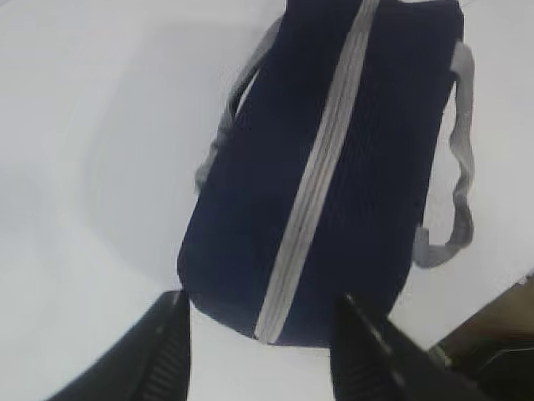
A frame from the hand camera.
<question>If the frame stays fixed, which way must the picture move to put the grey webbing handle located at (429,255) in the centre, right or left?</question>
<answer>left</answer>
<question>In photo terms, if a rope tied to the bag located at (355,49) is pulled rightwards, does the bag located at (355,49) move toward the centre or away from the centre?</question>
<answer>away from the centre</answer>
<question>Suppose the robot wants the grey webbing handle located at (429,255) to leave its view as fast as possible. Should it rotate the camera right or left?</question>
<answer>left</answer>
